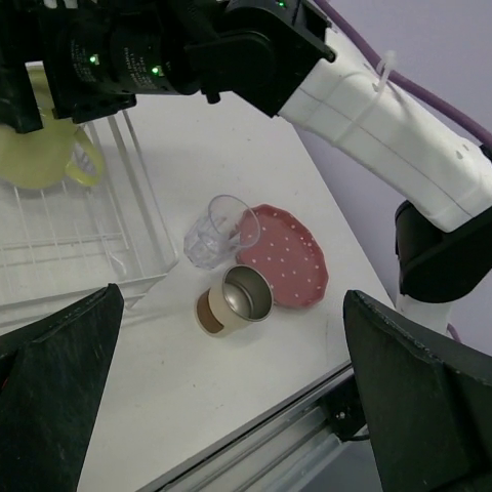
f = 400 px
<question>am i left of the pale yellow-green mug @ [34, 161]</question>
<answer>No</answer>
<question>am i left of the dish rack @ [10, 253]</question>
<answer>No</answer>
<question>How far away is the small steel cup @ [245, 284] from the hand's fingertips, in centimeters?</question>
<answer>40.4</answer>
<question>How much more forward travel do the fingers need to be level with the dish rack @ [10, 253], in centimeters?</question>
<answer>19.1</answer>
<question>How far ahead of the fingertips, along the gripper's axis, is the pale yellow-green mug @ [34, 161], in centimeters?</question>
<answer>24.5</answer>
